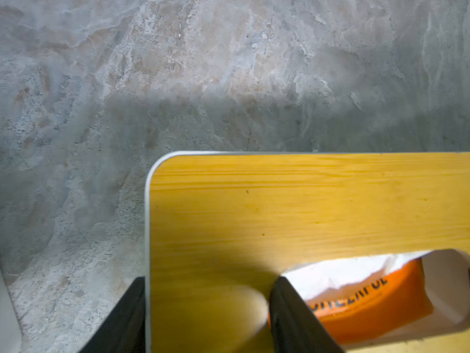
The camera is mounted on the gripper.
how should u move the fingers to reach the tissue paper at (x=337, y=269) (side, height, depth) 0.060 m right / 0.002 m up / 0.007 m forward
